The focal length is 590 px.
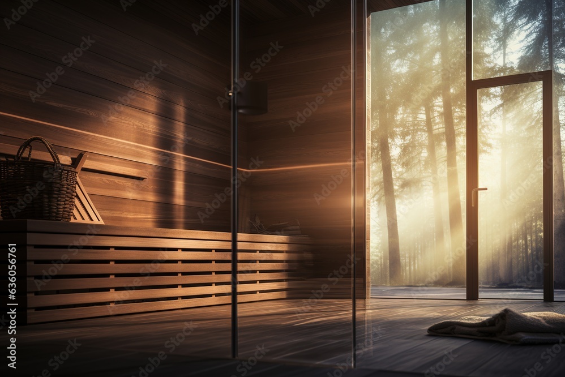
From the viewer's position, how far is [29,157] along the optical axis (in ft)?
8.68

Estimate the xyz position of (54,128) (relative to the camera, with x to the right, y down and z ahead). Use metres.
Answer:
(-1.21, -0.32, 3.10)

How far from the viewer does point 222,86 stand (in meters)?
2.12

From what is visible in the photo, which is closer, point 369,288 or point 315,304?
point 315,304

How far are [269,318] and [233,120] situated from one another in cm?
56

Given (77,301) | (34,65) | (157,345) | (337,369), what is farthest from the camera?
(34,65)

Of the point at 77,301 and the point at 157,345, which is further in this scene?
the point at 77,301

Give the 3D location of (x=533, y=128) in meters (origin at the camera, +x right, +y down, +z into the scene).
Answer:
(1.75, -0.42, 4.09)

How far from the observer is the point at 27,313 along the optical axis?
2.28 m

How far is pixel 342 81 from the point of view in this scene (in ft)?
5.22

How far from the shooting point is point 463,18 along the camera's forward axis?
4445 millimetres

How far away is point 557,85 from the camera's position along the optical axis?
4082 mm

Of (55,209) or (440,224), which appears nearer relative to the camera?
(55,209)

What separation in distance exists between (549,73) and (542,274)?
4.56ft

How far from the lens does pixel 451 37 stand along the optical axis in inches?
177

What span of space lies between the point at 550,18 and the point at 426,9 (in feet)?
3.07

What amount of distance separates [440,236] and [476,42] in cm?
148

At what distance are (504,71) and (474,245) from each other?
4.20 ft

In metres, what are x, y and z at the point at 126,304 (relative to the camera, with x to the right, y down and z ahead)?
(-0.73, 0.54, 2.74)

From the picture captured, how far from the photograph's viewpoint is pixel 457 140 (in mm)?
4441

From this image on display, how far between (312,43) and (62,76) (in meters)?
1.97

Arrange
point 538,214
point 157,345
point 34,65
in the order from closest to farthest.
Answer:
point 157,345 → point 34,65 → point 538,214

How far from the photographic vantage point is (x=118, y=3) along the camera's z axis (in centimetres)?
357
